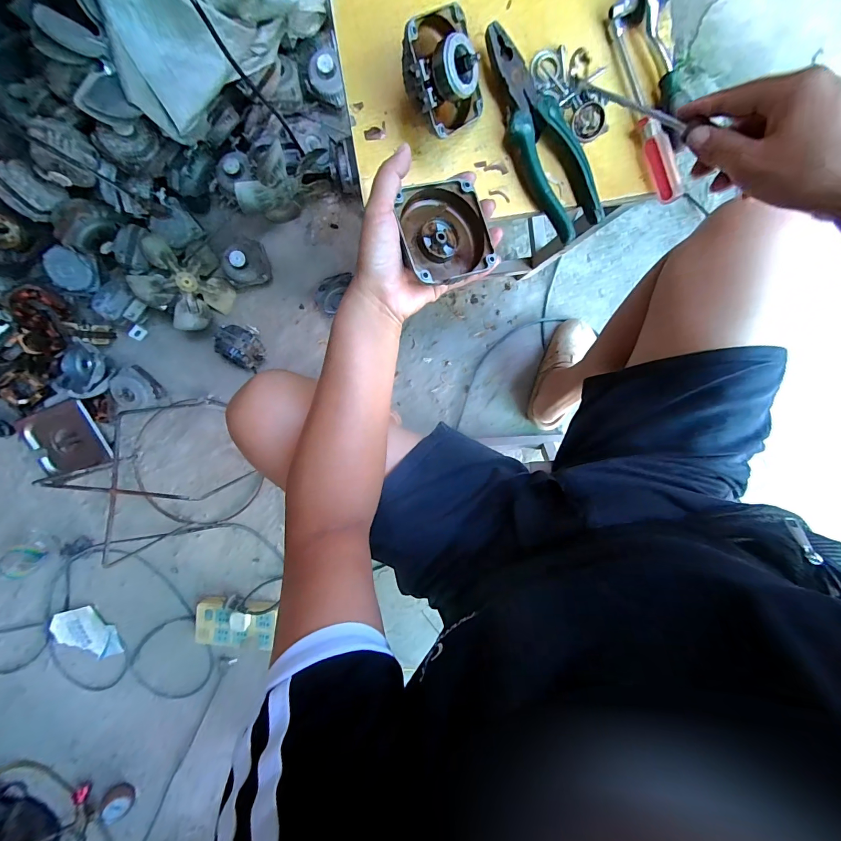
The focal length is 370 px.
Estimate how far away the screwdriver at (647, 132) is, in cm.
37.1
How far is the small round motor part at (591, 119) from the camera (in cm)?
38.0
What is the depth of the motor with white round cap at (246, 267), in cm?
77.0
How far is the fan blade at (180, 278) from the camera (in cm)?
75.9
